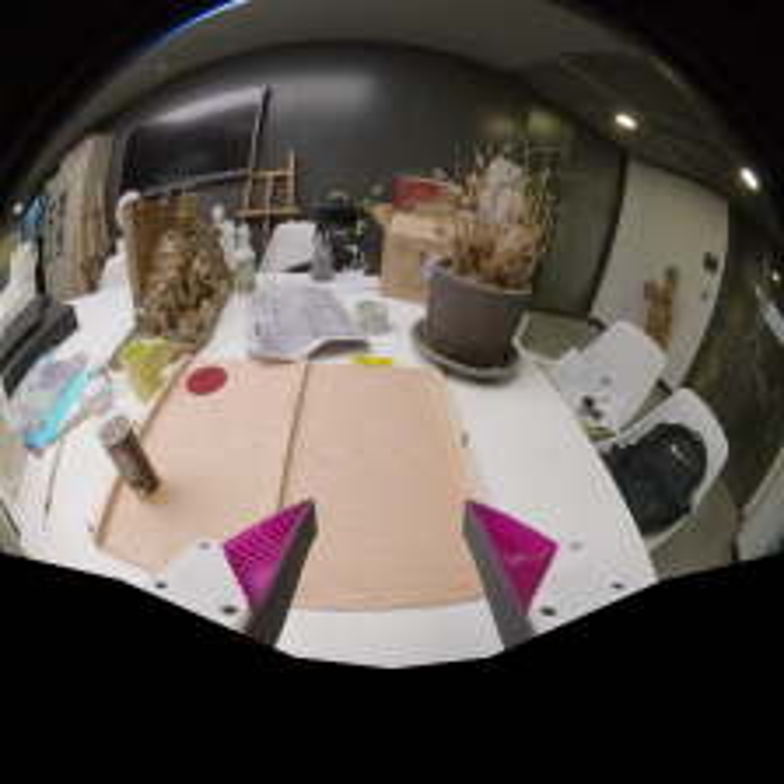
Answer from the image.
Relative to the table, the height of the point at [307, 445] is 0.0 inches.
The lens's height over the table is 14.0 inches.
